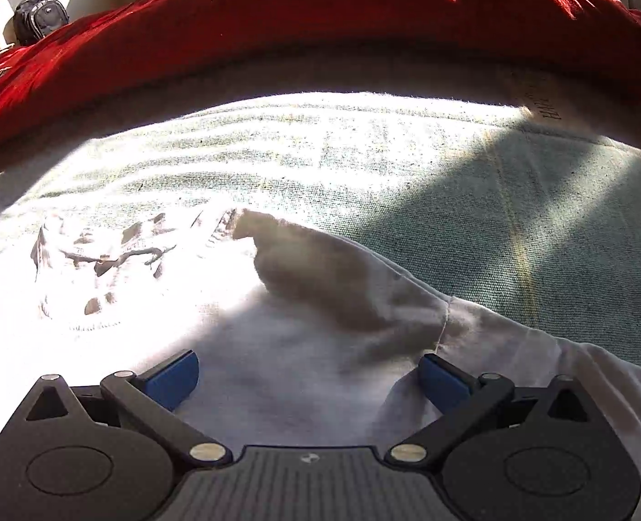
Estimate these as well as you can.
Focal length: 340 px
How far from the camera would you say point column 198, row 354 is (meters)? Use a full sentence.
From the lens, point column 198, row 354 is about 0.150 m away.
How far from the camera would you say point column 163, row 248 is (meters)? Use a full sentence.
From the lens, point column 163, row 248 is about 0.184 m away.
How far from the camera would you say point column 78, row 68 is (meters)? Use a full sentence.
From the lens, point column 78, row 68 is about 0.347 m away.
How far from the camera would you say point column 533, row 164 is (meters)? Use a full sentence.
From the lens, point column 533, row 164 is about 0.210 m away.
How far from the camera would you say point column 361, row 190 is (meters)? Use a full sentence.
From the lens, point column 361, row 190 is about 0.206 m away.
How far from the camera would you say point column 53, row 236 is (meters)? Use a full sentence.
From the lens, point column 53, row 236 is about 0.218 m away.
